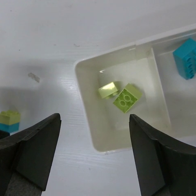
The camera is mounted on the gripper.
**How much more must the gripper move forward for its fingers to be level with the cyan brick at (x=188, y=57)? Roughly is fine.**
11 centimeters

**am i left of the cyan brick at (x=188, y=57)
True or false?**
true

